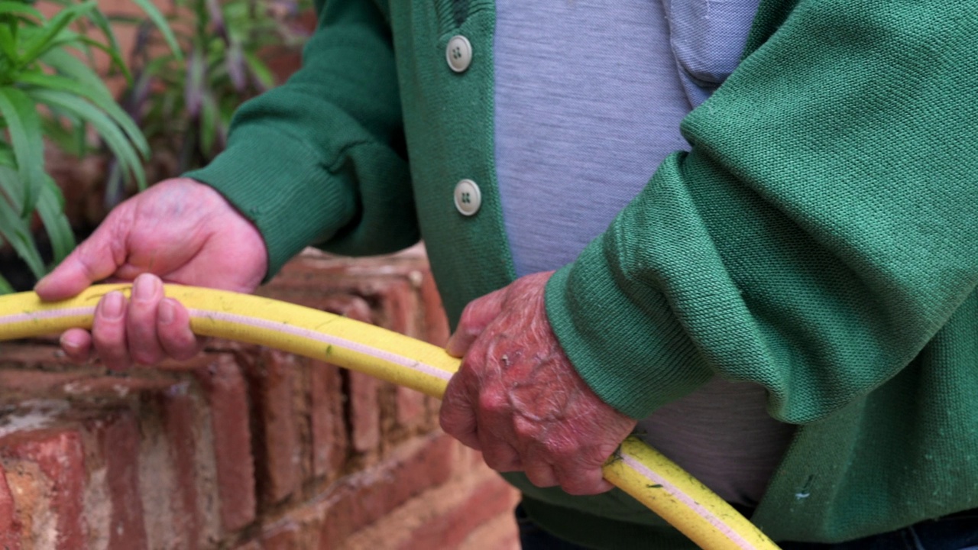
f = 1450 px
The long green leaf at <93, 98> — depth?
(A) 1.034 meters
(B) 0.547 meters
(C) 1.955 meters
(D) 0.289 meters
A
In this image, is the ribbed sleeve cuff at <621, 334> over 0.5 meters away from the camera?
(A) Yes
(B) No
A
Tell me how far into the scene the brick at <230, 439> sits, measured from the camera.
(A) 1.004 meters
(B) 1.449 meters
A
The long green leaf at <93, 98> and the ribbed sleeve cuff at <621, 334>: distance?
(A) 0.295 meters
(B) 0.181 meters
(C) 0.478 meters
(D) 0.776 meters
C
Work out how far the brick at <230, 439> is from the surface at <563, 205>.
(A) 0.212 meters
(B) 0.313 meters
B
